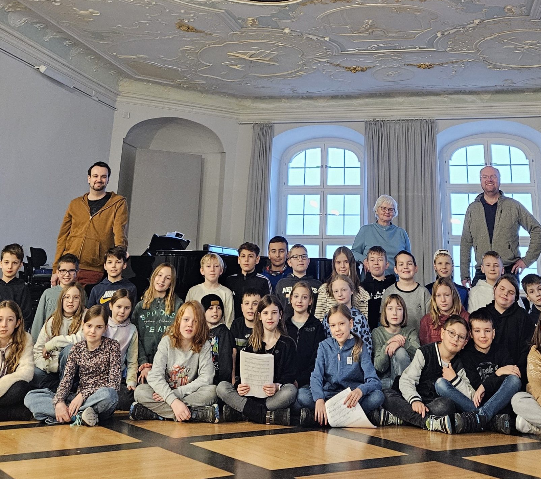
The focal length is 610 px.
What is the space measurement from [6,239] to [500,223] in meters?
6.01

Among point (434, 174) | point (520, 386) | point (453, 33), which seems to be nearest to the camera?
point (520, 386)

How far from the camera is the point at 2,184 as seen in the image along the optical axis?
7876mm

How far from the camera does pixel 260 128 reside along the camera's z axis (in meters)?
10.7

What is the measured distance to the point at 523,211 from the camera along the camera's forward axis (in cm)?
628

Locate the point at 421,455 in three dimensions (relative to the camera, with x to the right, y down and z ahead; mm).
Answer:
(739, 1056, 3003)

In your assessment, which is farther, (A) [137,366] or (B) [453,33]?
(B) [453,33]

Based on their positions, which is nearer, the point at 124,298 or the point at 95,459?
the point at 95,459

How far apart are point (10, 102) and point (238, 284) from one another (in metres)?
4.48

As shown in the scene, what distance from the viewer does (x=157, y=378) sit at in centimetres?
405

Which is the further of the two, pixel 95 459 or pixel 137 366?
pixel 137 366

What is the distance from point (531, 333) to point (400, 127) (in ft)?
20.7

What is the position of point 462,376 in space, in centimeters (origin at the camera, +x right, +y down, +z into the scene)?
(126, 90, 400)

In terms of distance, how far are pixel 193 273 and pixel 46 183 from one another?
3658 millimetres

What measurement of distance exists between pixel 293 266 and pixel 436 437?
94.1 inches

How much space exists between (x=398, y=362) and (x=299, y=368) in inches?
27.8

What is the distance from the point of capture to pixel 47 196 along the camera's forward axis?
8603 mm

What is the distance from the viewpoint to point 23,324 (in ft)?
13.6

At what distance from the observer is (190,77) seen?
9.76m

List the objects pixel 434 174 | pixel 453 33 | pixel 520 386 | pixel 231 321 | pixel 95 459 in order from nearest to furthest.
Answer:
pixel 95 459
pixel 520 386
pixel 231 321
pixel 453 33
pixel 434 174

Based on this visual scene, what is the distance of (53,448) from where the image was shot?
2992mm

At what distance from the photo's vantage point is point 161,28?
807 centimetres

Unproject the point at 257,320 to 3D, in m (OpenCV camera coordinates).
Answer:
(-0.09, 0.56, 4.31)
